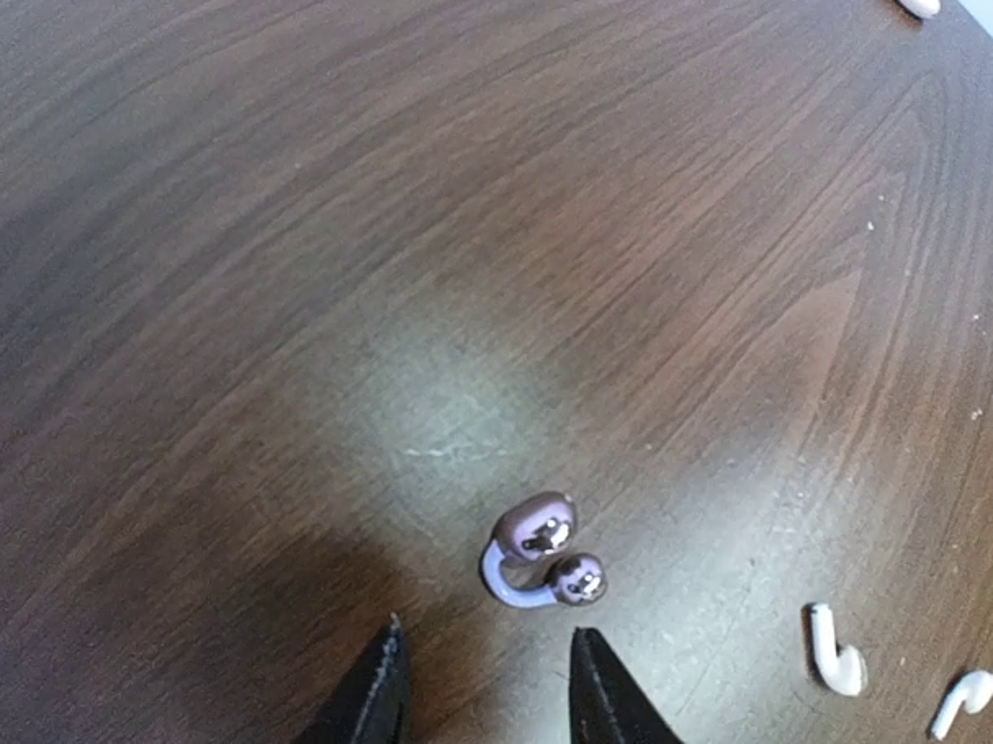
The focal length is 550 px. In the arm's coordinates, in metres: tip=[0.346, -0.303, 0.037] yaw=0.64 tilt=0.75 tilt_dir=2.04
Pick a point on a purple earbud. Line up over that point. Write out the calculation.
Purple earbud: at (539, 551)
Where the gripper would land: (471, 631)
Offset right in the image ~ 0.014 m
Offset up in the image ~ 0.019 m
Image right, in the arm's axes = (cos(yaw), sin(yaw)) = (cos(0.64), sin(0.64)) = (0.802, 0.597)
Image up, in the arm's axes = (-sin(yaw), cos(yaw)) = (-0.597, 0.802)
Move = offset right * image right + offset up * image up = 0.014 * (0.802, 0.597) + 0.019 * (-0.597, 0.802) = (0.000, 0.024) m
Goal = tip + move = (0.346, -0.303) + (0.000, 0.024) = (0.346, -0.279) m
Length of the move = sqrt(0.000**2 + 0.024**2) = 0.024 m
Already lined up (within 0.02 m)? 0.024 >= 0.02, so no
